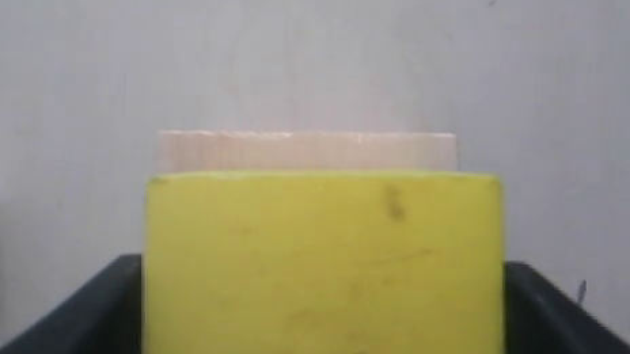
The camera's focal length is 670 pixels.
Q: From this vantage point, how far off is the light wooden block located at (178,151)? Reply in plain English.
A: Roughly 174 mm from the viewpoint.
